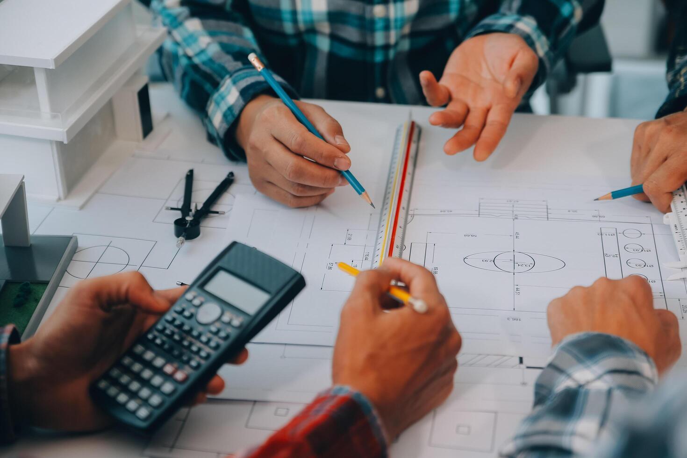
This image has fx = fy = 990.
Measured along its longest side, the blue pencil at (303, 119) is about 7.3 inches.
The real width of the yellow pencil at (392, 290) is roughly 0.3 inches.
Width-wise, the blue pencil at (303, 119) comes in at 0.3 inches.
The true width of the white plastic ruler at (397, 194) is 0.9 inches.
